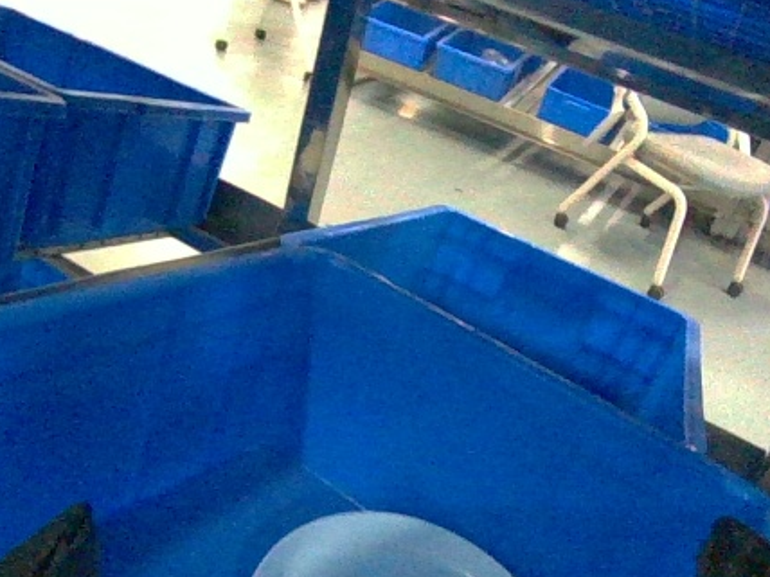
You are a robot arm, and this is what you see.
What is the distance that the fingertips are from the blue tray located at <220, 399>, in meters? Digits only. 0.374
